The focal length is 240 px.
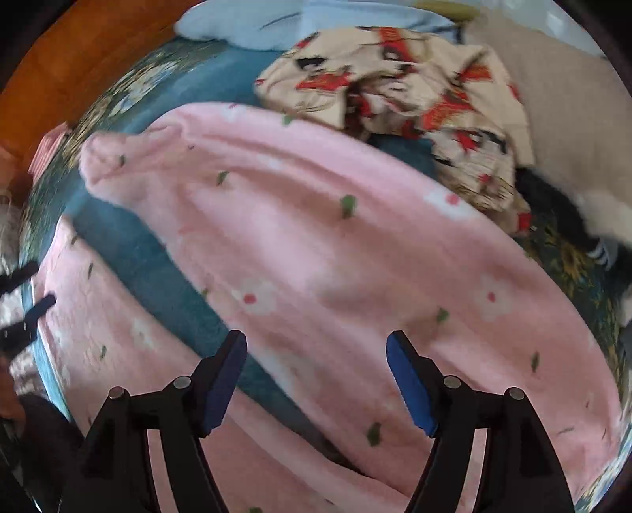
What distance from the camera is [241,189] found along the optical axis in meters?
0.186

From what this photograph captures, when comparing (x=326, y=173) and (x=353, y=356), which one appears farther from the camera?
(x=326, y=173)

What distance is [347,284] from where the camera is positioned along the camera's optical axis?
154 mm

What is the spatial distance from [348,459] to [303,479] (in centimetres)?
3.4

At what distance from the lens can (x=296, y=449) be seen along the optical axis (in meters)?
0.127

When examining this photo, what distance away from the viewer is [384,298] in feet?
0.487

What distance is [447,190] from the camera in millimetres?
159

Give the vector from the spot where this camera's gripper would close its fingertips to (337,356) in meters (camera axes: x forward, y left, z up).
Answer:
(0.013, -0.013, -0.015)

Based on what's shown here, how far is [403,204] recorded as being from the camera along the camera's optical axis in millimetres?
166

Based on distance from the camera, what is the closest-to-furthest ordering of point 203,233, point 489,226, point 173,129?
1. point 489,226
2. point 203,233
3. point 173,129

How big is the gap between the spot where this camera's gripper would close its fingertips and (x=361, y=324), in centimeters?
3.2

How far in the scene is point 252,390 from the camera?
0.144 m

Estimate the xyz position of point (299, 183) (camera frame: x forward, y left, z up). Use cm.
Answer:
(18.1, 1.2, 6.9)

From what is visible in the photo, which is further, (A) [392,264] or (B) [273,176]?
(B) [273,176]

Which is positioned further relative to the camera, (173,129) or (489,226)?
(173,129)

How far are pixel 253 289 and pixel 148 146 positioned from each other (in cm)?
26.6

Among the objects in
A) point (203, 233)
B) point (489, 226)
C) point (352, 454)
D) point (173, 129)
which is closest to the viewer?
point (352, 454)

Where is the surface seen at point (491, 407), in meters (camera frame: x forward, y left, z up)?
(0.057, -0.061, -0.047)

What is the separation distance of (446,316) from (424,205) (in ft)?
0.268

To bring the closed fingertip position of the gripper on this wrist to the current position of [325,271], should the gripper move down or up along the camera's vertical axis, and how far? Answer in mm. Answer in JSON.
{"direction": "up", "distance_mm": 36}

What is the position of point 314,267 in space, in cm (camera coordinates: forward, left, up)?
(16.0, 0.0, 0.3)

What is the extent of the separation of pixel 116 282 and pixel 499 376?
1.096 ft

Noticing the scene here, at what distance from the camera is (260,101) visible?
0.233 meters

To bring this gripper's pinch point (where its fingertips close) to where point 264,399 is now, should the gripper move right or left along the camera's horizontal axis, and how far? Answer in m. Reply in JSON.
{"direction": "left", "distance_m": 0.034}

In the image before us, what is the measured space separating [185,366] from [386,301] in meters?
0.150

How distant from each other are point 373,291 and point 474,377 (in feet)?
0.310

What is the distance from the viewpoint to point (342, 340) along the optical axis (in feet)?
0.473
